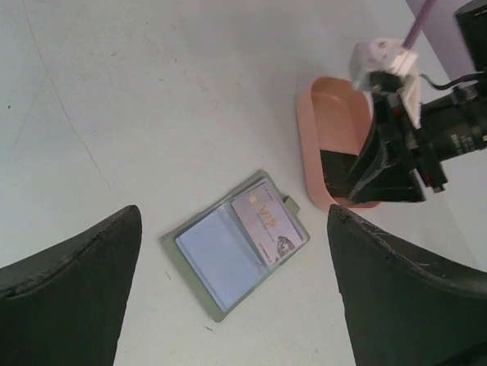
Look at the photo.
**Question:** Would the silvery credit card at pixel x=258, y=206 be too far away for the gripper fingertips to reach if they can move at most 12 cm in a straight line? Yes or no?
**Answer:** yes

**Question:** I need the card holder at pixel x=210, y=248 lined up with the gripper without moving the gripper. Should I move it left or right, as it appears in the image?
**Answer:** right

